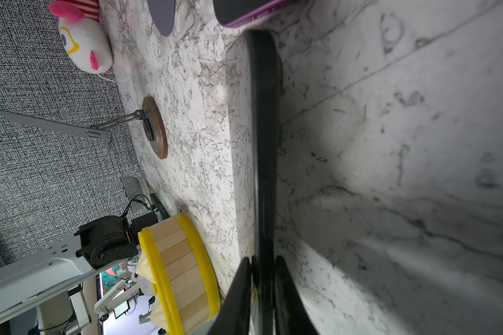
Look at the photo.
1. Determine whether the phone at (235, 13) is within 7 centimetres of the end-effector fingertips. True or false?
false
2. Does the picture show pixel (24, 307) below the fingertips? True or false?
true
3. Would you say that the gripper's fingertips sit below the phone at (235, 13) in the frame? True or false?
true
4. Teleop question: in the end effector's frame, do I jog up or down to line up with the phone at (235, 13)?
up
